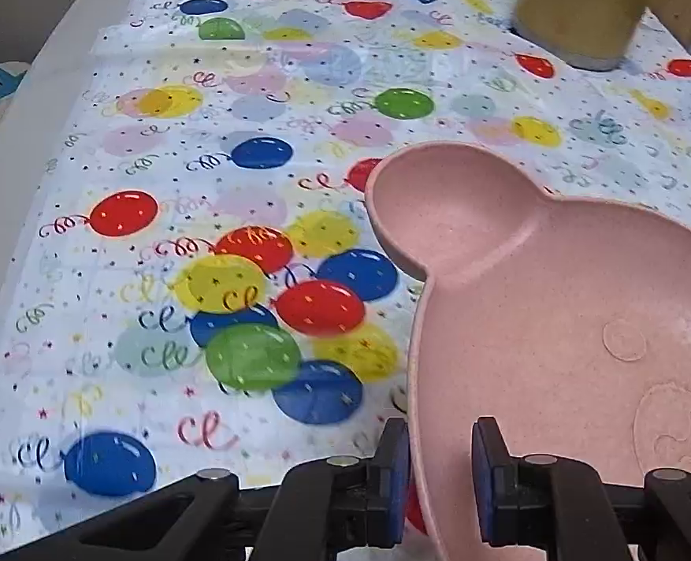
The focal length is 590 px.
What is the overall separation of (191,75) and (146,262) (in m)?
0.20

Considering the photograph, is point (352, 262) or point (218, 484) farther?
point (352, 262)

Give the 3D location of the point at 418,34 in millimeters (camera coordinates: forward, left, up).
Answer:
(541, -66, 242)

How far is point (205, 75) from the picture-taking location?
479 millimetres

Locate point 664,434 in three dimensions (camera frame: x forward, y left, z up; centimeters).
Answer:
(18.1, -11.1, -5.5)

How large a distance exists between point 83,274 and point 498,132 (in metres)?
0.34

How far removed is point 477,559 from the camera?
0.463 ft

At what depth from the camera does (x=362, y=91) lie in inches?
19.29

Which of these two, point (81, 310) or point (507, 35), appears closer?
point (81, 310)

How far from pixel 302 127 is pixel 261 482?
27.8 cm

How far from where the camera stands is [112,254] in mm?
360

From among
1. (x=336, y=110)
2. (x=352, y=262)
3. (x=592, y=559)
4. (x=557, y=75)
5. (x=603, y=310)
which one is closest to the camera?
(x=592, y=559)

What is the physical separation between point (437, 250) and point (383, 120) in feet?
0.98

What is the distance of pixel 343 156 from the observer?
43.1 cm

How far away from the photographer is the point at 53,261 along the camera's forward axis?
0.35 m

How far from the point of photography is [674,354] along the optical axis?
0.19 meters

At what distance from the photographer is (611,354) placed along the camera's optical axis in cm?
19.2

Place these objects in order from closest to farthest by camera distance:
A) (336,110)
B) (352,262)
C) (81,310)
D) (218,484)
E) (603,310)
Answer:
(218,484) < (603,310) < (81,310) < (352,262) < (336,110)

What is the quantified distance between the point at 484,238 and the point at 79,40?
0.49m

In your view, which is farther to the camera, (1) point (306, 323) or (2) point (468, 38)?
(2) point (468, 38)

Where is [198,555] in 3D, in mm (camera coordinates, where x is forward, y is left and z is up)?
(76, 22, -38)

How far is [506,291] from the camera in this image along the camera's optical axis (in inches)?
7.63

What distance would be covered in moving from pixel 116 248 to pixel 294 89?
212 millimetres
